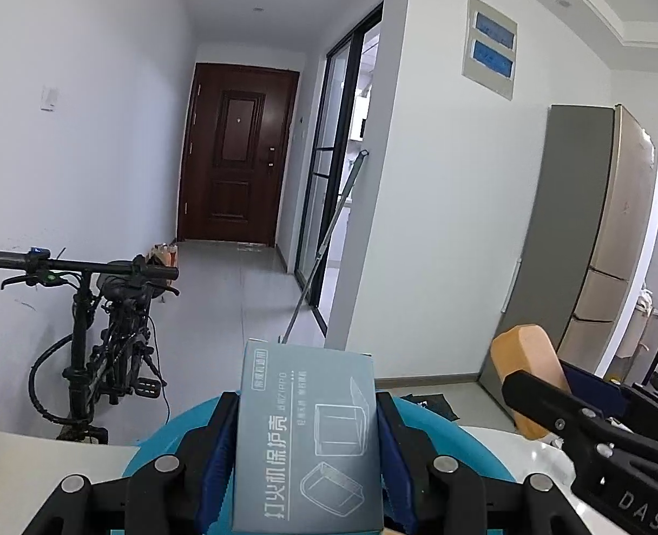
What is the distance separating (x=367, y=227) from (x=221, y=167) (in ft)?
8.834

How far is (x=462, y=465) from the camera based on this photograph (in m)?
0.070

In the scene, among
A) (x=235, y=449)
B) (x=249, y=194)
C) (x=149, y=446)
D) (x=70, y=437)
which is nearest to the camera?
(x=235, y=449)

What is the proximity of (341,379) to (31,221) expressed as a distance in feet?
3.754

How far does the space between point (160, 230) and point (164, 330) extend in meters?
1.299

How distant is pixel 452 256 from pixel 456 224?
15.8 cm

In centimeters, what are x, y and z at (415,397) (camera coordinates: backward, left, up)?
(-159.0, -45.8, -66.0)

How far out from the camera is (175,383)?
4.641 feet

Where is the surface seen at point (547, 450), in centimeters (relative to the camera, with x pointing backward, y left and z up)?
(-39.0, -36.3, -27.6)

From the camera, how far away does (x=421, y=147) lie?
4.333 feet

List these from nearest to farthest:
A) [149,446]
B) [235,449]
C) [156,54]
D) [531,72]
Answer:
[235,449]
[149,446]
[531,72]
[156,54]

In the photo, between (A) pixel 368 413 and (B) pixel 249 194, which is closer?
(A) pixel 368 413

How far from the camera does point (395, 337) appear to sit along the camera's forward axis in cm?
162.1

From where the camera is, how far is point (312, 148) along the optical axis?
2876 mm

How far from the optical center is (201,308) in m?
2.226

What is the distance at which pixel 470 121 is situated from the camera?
132.5cm

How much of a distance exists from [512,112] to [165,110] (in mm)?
2426

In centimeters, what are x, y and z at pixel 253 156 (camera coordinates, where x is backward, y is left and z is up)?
(-360.0, 83.6, 128.5)

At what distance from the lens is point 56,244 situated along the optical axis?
919 mm

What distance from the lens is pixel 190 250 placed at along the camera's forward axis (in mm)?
3429

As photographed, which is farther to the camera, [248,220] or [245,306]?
[248,220]

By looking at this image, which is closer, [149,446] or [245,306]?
[149,446]

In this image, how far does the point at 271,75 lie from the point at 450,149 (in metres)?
2.835
